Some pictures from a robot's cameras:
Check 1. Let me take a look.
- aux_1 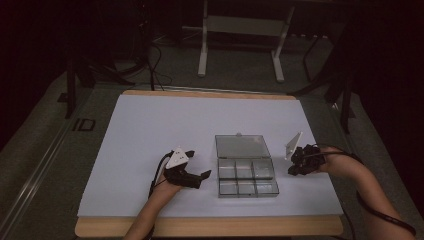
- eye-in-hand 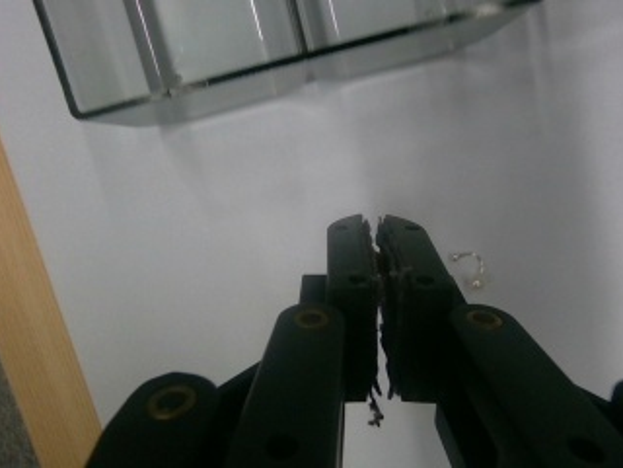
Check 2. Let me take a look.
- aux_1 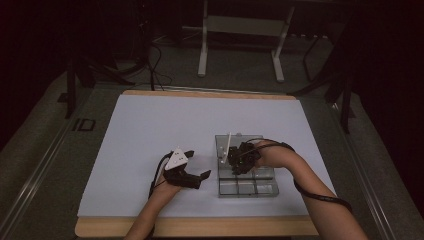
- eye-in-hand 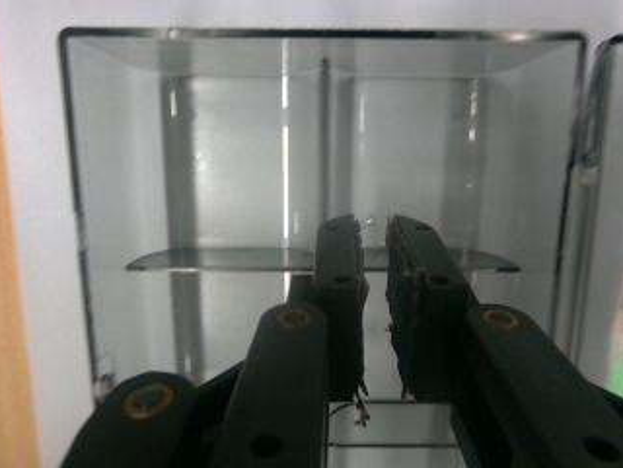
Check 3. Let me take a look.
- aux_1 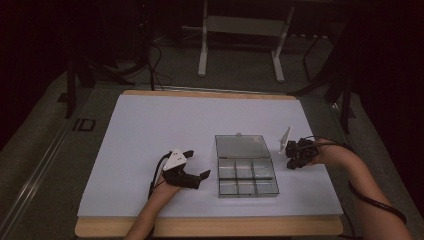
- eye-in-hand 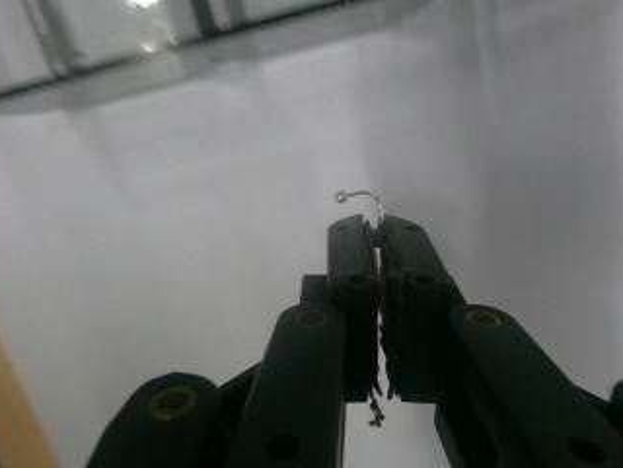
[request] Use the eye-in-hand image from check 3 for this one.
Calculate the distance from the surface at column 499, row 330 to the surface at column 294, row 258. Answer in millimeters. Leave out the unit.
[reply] 91
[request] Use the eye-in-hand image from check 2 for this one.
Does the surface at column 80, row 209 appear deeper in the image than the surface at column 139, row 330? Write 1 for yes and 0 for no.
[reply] 0
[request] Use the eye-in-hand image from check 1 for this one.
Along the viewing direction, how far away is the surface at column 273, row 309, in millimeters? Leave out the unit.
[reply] 162
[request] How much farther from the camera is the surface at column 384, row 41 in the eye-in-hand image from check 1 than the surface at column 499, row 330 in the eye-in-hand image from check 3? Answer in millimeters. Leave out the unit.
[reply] 35
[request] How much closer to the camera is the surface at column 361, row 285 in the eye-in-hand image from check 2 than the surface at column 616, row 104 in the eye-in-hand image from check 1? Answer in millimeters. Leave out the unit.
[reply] 64
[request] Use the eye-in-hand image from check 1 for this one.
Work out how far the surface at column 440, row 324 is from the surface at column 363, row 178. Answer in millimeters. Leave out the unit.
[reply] 86
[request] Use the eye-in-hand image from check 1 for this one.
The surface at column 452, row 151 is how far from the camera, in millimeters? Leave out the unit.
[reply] 150
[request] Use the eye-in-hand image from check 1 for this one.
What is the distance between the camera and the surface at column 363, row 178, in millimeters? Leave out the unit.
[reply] 152
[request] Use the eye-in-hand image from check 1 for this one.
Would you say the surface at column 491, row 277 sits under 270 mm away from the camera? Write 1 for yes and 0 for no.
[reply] 1
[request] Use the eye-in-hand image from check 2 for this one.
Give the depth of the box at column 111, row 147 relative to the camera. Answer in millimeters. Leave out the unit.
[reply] 130
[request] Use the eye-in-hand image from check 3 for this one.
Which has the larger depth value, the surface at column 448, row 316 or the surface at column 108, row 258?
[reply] surface at column 108, row 258
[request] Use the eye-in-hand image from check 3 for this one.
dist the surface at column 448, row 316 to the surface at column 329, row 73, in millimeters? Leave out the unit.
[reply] 90
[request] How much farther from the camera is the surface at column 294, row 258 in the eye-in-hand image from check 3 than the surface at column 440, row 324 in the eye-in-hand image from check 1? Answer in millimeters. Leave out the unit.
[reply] 77
